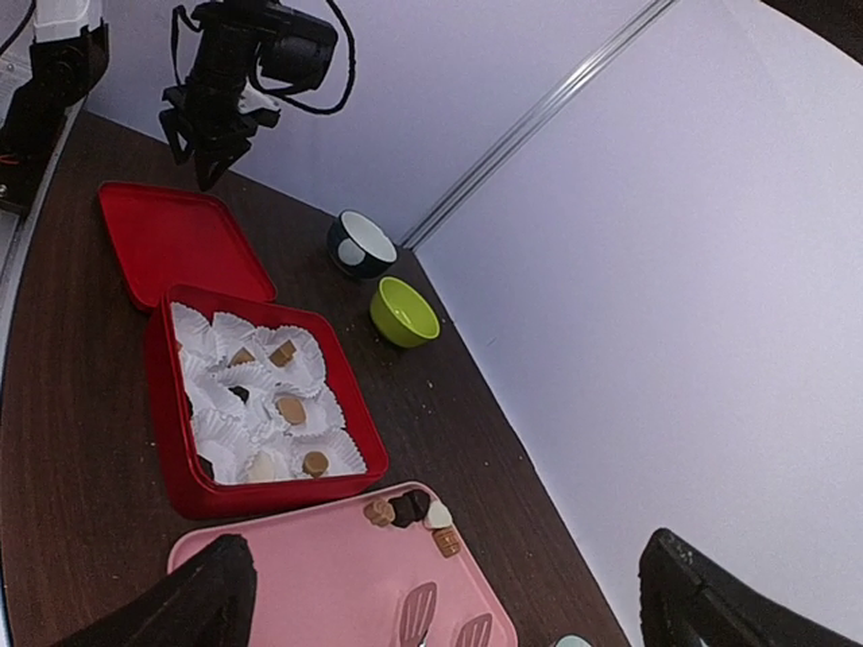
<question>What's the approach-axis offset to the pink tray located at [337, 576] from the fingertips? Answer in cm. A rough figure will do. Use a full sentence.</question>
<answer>In the gripper's forward direction, the gap from the tips to the pink tray located at [337, 576] measures 15 centimeters.</answer>
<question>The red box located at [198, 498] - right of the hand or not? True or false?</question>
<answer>false</answer>
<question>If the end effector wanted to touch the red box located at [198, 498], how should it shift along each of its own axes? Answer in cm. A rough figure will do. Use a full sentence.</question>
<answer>The gripper should go 16 centimeters left, 12 centimeters down and 13 centimeters forward.</answer>
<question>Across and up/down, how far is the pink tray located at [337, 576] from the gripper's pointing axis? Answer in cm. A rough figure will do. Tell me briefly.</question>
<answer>The gripper should go 8 centimeters left and 24 centimeters down.</answer>
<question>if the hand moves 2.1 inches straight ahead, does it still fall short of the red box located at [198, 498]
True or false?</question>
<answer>true</answer>
